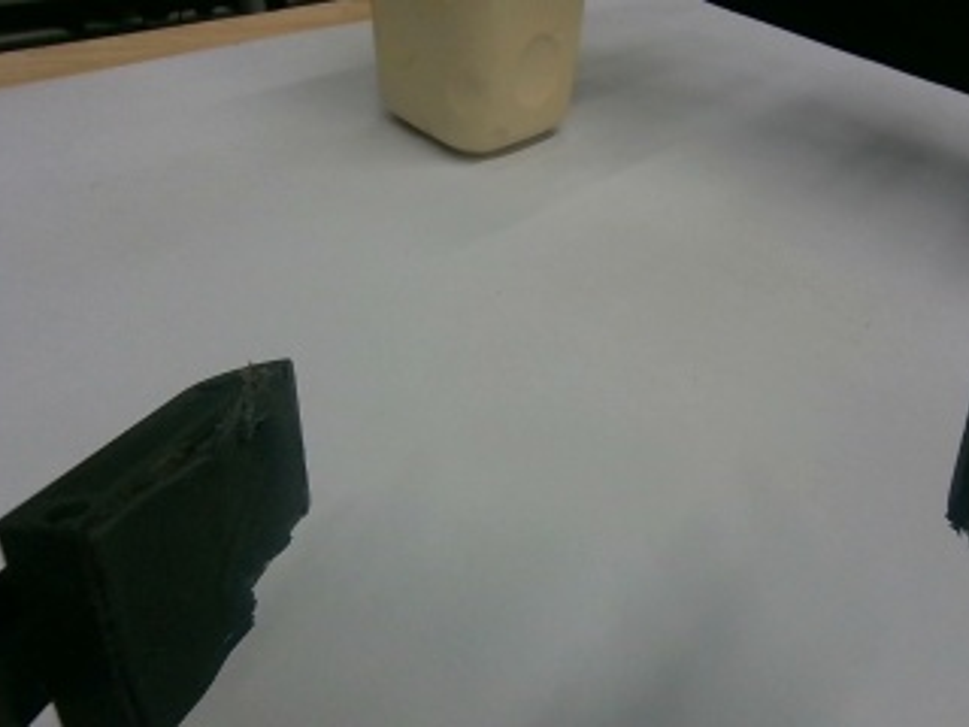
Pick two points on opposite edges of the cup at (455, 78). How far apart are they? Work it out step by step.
Actual size ≈ 9.7 cm
Endpoints: (380, 78), (573, 78)
Size in pixels = 573 - 380 = 193 px
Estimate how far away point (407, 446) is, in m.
0.20
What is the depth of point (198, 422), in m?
0.07
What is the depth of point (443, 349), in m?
0.23
